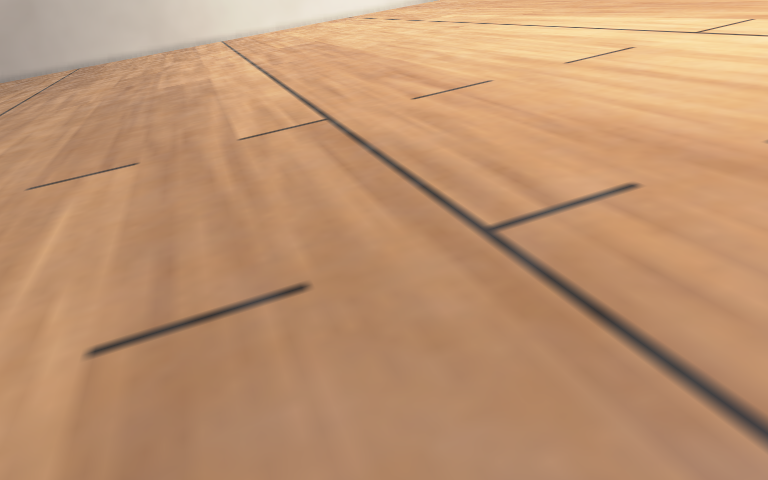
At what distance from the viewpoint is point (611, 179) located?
0.418m

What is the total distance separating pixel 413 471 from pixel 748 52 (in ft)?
2.578

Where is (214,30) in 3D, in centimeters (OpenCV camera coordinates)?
(-81.8, -101.2, 259.9)

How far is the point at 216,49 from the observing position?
7.276ft

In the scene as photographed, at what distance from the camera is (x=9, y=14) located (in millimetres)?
2315

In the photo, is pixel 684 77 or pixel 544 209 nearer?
pixel 544 209

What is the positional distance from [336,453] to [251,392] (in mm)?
62

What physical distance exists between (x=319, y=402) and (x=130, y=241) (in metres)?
0.291

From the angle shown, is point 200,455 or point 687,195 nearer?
point 200,455

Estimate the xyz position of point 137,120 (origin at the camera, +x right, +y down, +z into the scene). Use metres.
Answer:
(-0.452, -0.219, 0.986)

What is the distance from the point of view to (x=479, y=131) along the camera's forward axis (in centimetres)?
58.8

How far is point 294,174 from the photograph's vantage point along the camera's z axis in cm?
55.3

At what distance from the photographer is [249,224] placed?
45.0 centimetres

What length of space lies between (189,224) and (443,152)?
25.2cm

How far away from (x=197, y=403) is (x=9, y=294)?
9.42 inches

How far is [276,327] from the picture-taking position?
30.5 cm

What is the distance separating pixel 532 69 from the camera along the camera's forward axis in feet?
2.777

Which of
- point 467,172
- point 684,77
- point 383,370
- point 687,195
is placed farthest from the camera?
point 684,77

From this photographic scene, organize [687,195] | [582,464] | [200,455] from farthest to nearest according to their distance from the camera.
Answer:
[687,195] → [200,455] → [582,464]

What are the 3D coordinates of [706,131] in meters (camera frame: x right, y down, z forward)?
(0.287, -0.097, 0.480)

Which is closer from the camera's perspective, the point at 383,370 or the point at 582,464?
the point at 582,464

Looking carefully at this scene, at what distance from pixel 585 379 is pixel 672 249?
0.128 meters

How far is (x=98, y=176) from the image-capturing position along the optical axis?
0.668 meters
